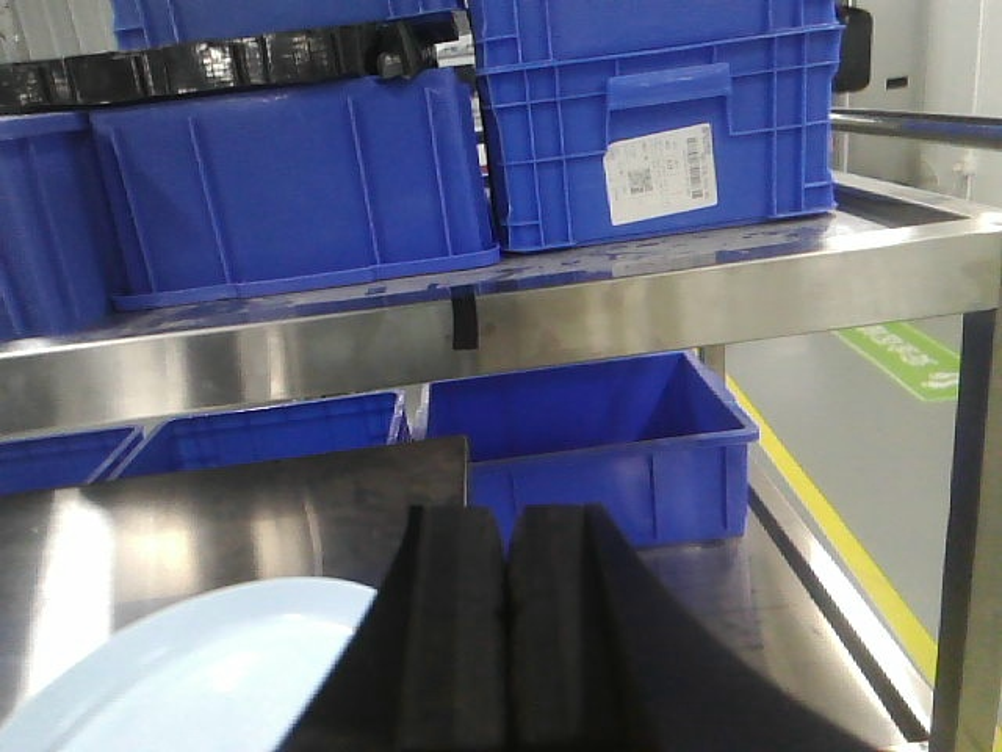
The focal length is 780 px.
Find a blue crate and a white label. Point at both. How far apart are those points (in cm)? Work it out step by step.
Blue crate: at (548, 157), depth ≈ 69.7 cm
White label: at (658, 166), depth ≈ 70.7 cm
Gap in the image plane ≈ 9.9 cm
Depth gap = 70.7 - 69.7 = 1.0 cm
Straight-line distance = √(gap in the image plane² + depth gap²) = √(9.9² + 1.0²) = 10.0 cm
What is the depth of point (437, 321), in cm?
54.2
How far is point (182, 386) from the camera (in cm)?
55.0
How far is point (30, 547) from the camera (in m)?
0.495
